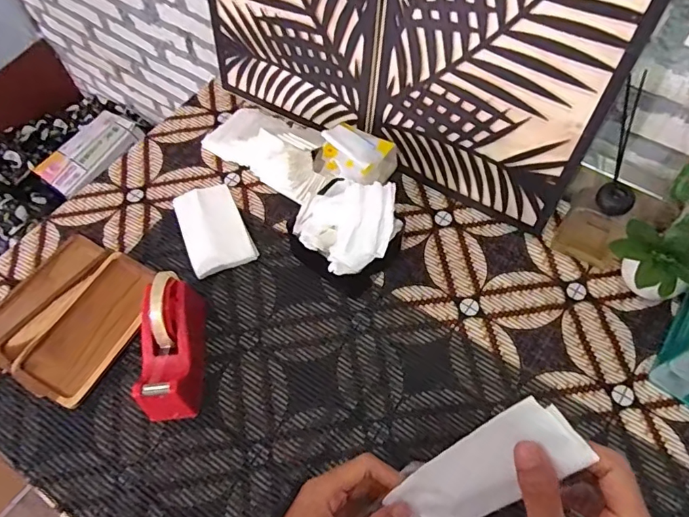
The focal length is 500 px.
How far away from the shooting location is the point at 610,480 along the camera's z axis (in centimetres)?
26.8

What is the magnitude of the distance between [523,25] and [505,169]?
0.647 ft

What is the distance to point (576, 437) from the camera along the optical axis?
10.70 inches

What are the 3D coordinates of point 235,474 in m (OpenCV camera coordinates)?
(-0.128, 0.255, 0.593)

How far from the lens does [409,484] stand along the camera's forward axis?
13.69 inches

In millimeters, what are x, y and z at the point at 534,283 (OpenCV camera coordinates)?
(267, 35, 710)

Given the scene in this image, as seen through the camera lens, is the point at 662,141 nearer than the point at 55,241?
Yes

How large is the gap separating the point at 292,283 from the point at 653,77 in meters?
0.52

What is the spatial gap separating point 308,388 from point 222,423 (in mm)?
114

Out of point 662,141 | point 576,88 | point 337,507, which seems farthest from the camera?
point 662,141

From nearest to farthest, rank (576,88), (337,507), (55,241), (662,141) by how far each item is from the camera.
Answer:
(337,507)
(576,88)
(662,141)
(55,241)

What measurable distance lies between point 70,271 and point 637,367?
77.7cm

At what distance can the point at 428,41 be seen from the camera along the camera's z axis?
64.9 centimetres

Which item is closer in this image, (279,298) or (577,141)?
(577,141)

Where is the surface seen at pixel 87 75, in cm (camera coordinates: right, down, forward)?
(-94.8, -67.3, 185.4)

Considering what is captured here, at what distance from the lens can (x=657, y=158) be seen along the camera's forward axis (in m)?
0.66

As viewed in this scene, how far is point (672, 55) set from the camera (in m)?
0.56

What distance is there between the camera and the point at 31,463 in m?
0.61

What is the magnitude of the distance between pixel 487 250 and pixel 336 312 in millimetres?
241

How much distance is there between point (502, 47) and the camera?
0.60 metres

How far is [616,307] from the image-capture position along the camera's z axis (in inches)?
27.02

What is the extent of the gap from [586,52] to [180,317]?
0.56 meters

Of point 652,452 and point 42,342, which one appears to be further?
point 42,342
